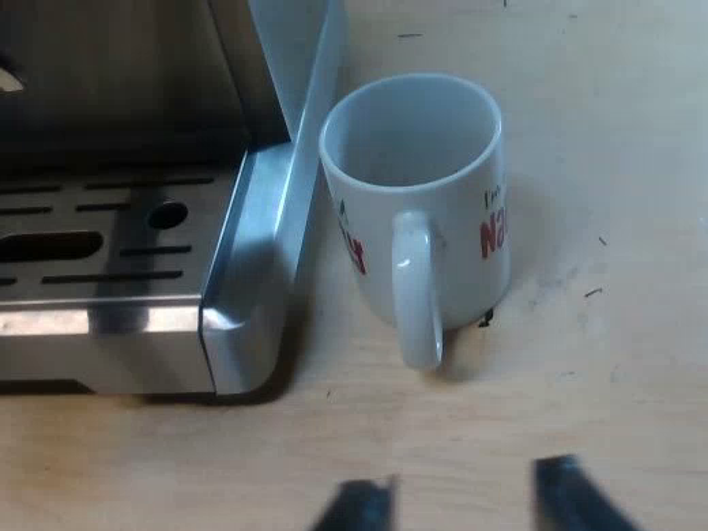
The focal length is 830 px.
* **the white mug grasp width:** 77 mm.
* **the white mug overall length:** 140 mm.
